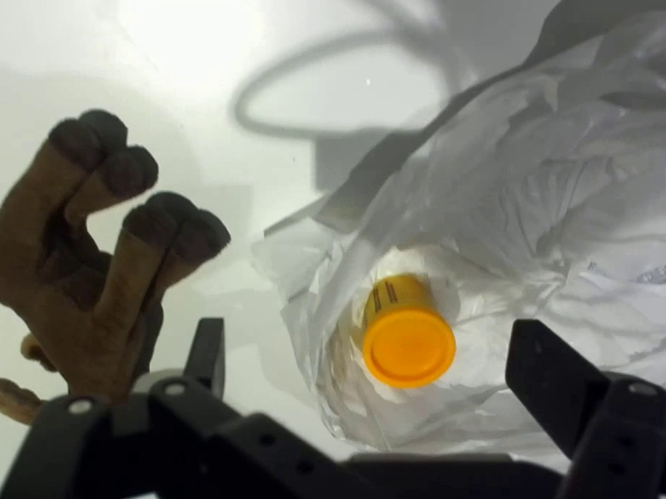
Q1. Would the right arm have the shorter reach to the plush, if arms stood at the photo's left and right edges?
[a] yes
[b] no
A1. b

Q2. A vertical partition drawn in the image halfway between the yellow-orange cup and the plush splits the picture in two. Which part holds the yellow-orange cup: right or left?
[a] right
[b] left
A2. a

